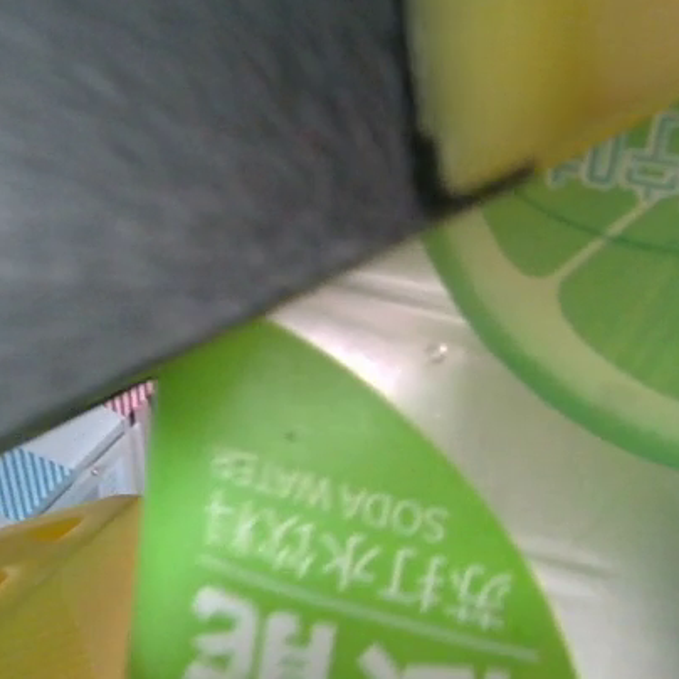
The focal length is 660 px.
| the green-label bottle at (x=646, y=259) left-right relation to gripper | right |
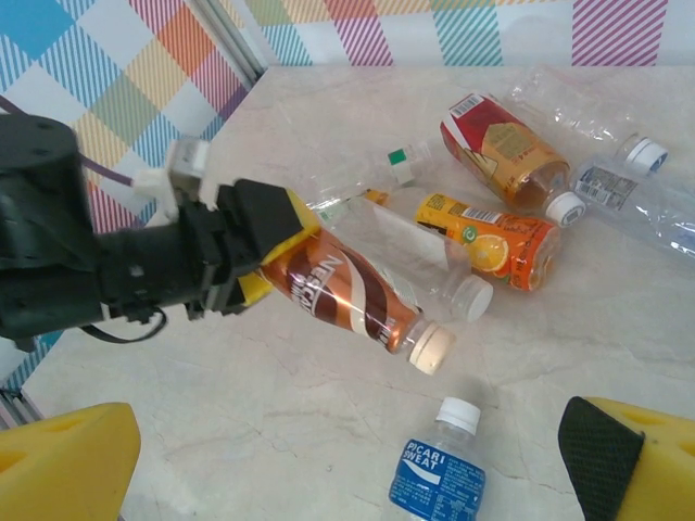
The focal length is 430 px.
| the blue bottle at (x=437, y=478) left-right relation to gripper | right |
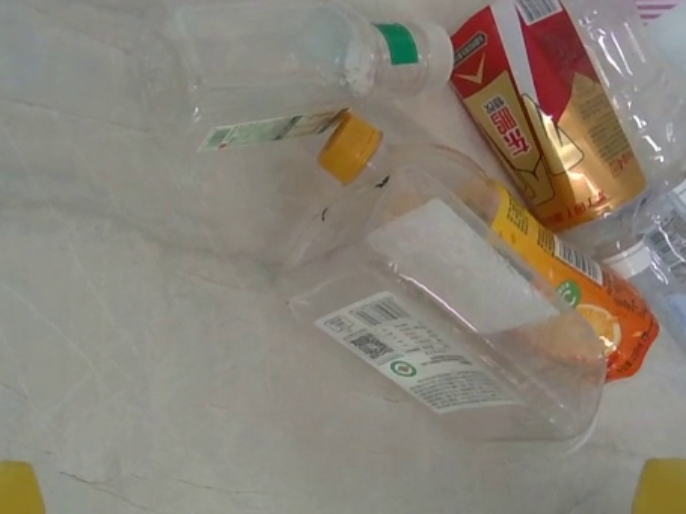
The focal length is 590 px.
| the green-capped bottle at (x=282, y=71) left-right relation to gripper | left |
